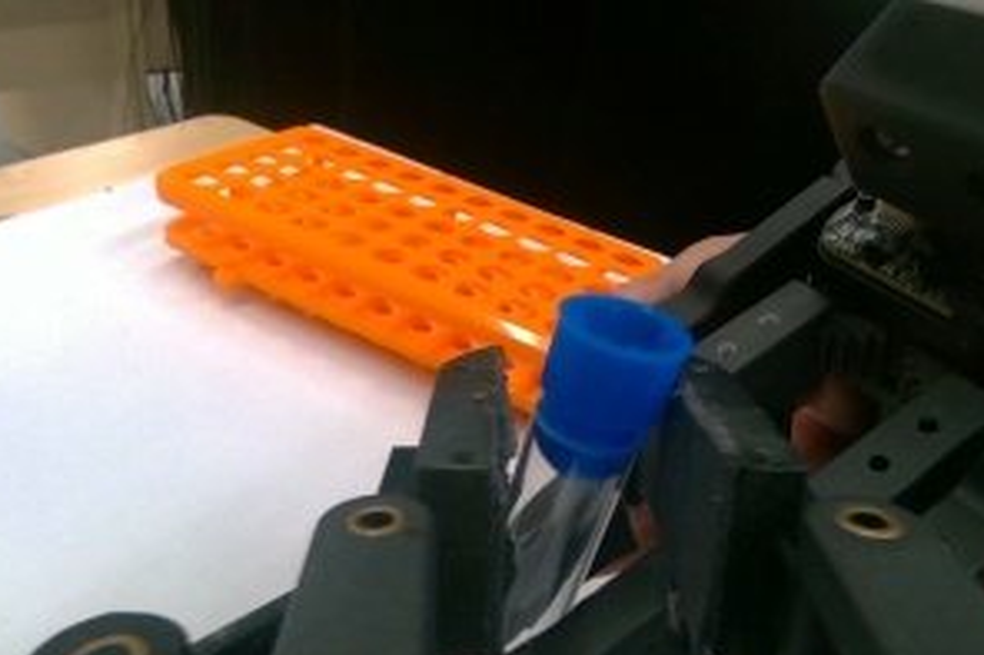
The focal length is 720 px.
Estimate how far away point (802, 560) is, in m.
0.073
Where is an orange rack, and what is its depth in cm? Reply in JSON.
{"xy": [437, 267], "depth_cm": 33.1}
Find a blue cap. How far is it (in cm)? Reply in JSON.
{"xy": [646, 340], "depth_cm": 9.2}
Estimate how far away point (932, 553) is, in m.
0.067
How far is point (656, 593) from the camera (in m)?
0.108
